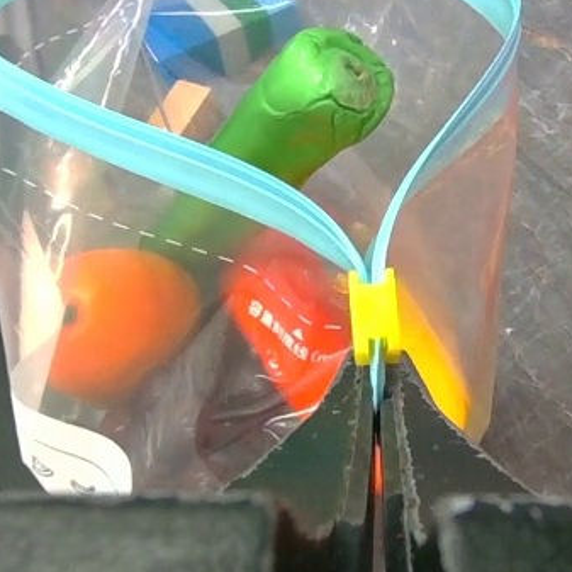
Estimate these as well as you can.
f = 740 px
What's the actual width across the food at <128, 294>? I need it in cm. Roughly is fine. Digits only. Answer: 3
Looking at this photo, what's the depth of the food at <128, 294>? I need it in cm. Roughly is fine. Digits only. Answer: 18
